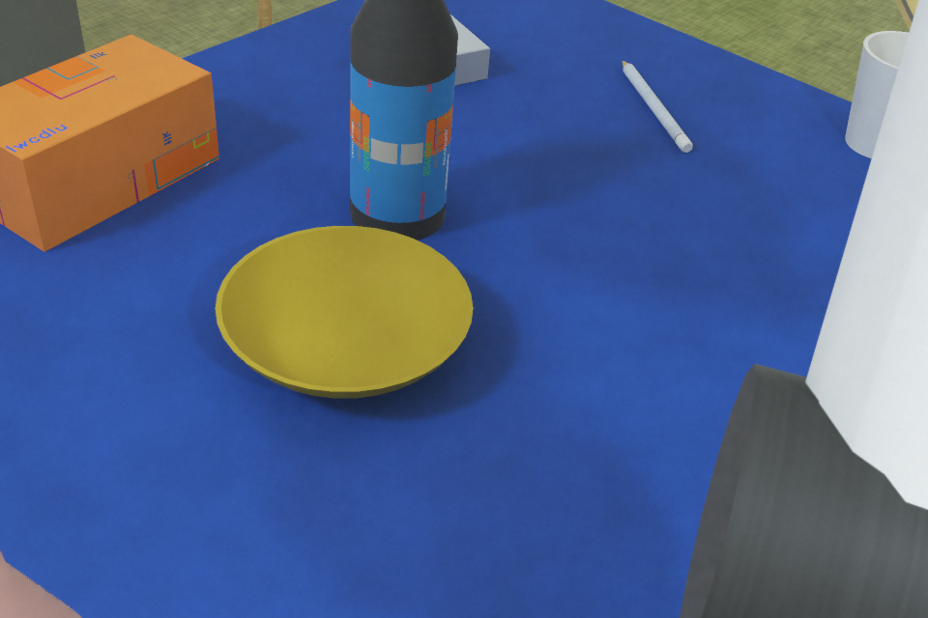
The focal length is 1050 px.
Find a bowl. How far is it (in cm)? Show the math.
Position in the image: (344, 311)
Opposite edges: (216, 312), (472, 312)
Apparent span = 472 − 216 = 256 px
Actual span ≈ 13.4 cm
Distance = focal length × actual span ÷ apparent span = 1050 × 13.4 ÷ 256 = 55.0 cm
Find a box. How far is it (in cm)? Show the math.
Position in the image: (100, 137)
Opposite edges: (60, 63), (135, 202)
Apparent span = √((135 − 60)² + (202 − 63)²) = 158 px
Actual span ≈ 9.8 cm
Distance = focal length × actual span ÷ apparent span = 1050 × 9.8 ÷ 158 = 65.1 cm
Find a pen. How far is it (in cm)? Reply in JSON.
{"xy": [657, 108], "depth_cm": 78.6}
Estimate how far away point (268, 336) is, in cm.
56.7
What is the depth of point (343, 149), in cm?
72.7
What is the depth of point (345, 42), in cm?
84.8
